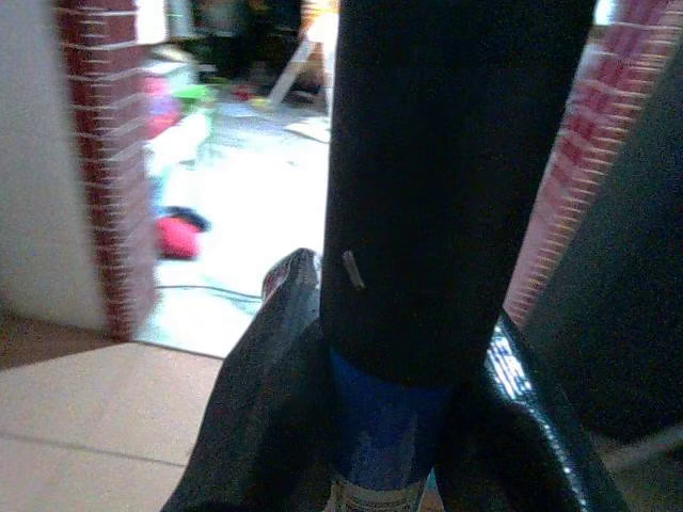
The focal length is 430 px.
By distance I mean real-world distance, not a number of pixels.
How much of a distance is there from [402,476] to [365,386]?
0.02 m

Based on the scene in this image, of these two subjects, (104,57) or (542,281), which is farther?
(542,281)

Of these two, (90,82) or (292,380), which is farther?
(90,82)

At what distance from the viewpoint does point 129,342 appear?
1.07 metres

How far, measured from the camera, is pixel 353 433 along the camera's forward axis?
6.4 centimetres

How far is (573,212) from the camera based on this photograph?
35.70 inches

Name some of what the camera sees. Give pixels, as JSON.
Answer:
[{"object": "handle", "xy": [411, 256]}]

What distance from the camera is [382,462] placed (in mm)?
65

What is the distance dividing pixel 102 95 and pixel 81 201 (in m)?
0.25

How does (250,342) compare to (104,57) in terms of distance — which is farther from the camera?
(104,57)

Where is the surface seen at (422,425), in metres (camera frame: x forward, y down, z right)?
(0.062, 0.025, 0.011)

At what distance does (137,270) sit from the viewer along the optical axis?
101.3 centimetres

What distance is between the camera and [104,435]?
873mm

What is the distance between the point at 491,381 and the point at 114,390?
1080mm

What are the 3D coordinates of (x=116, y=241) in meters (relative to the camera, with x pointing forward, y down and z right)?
(0.936, -0.020, -0.499)

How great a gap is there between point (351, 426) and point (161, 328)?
117.0 centimetres

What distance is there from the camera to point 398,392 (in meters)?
0.06

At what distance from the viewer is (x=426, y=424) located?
0.06 meters
